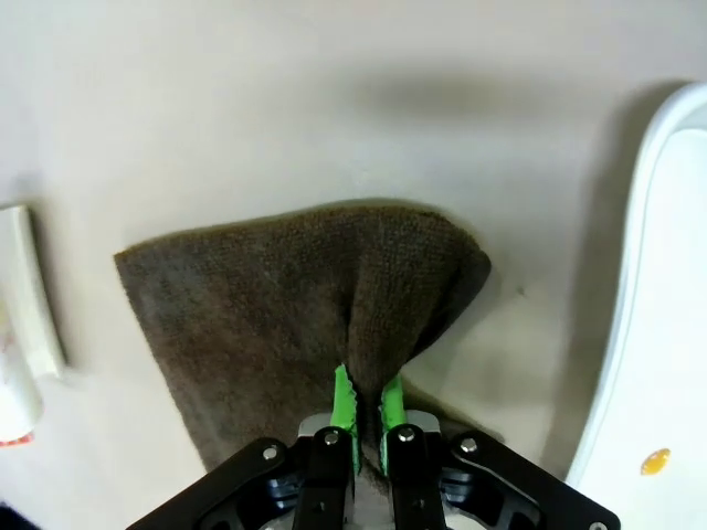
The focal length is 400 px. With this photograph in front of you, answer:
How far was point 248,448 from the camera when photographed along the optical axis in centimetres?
9.5

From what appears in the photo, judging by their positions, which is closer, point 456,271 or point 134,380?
point 456,271

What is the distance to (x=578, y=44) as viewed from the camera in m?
0.116

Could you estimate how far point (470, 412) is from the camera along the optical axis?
6.51 inches

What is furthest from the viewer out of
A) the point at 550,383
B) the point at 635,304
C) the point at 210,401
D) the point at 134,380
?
the point at 134,380

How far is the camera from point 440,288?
5.51 inches

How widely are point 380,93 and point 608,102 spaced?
87mm

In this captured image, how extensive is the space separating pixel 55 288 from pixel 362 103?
8.01 inches

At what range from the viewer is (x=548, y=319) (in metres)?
0.147

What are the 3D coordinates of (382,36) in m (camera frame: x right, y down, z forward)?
(0.011, -0.086, 0.129)

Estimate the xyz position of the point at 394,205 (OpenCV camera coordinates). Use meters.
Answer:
(0.015, -0.024, 0.146)

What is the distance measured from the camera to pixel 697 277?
0.412 feet

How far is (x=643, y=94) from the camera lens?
11.5 centimetres

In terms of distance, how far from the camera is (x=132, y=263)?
0.170 m

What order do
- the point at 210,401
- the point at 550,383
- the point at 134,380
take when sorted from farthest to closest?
1. the point at 134,380
2. the point at 210,401
3. the point at 550,383

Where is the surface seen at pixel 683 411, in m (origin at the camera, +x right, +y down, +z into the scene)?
(0.162, 0.068, 0.142)

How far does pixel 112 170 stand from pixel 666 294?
253 mm

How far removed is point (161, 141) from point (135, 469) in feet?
0.725

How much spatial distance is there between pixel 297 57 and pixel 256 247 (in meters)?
0.075

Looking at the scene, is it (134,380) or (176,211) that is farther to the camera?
(134,380)

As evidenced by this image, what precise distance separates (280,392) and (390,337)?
0.059m

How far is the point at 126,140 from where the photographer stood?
0.159 meters

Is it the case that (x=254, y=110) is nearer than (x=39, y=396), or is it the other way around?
(x=254, y=110)
